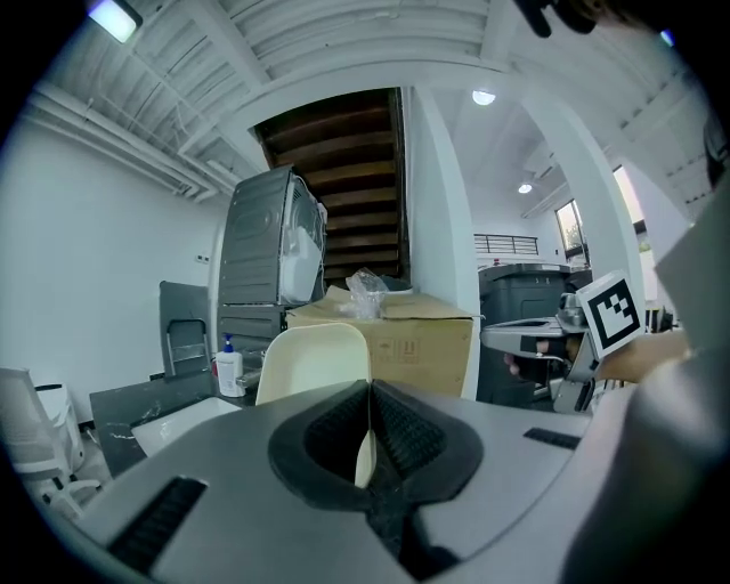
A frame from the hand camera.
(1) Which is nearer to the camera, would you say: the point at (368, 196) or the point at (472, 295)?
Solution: The point at (472, 295)
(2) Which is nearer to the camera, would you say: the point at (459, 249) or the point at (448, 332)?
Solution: The point at (448, 332)
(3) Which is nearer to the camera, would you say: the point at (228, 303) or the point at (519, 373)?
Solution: The point at (519, 373)
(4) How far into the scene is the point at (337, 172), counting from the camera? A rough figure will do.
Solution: 145 cm
